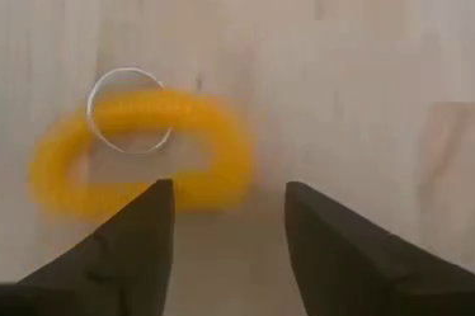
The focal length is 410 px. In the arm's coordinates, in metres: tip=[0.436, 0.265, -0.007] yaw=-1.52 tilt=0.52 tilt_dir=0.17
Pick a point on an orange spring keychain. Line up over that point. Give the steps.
Orange spring keychain: at (139, 159)
Spot straight below the gripper: (232, 198)
Error right in the picture ≈ -0.027 m
Error up in the picture ≈ 0.011 m
Picture right, in the arm's axes = (cos(yaw), sin(yaw)) = (cos(-1.52), sin(-1.52)) = (0.051, -0.999)
Picture up, in the arm's axes = (-sin(yaw), cos(yaw)) = (0.999, 0.051)
Move = error right × picture right + error up × picture up = -0.027 × (0.051, -0.999) + 0.011 × (0.999, 0.051) = (0.010, 0.028) m
Target = tip + move = (0.436, 0.265) + (0.010, 0.028) = (0.446, 0.293) m
Distance to move = √(0.010² + 0.028²) = 0.030 m
Lined up before moving (within 0.02 m)? 0.030 ≥ 0.02, so no
